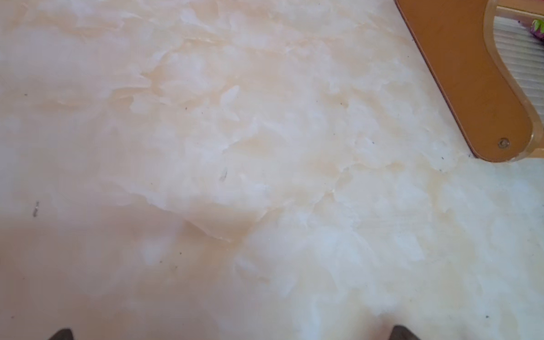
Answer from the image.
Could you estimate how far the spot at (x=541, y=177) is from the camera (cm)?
28.2 centimeters
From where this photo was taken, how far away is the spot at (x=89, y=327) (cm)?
11.4 centimeters
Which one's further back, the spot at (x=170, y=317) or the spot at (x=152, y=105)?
the spot at (x=152, y=105)
